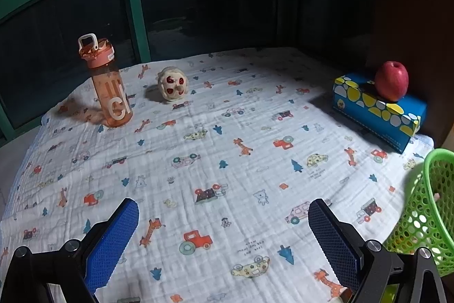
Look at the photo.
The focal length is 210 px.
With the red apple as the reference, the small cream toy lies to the left in the picture.
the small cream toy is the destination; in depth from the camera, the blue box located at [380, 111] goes farther
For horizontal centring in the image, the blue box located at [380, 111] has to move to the left.
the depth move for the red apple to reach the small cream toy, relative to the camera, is farther
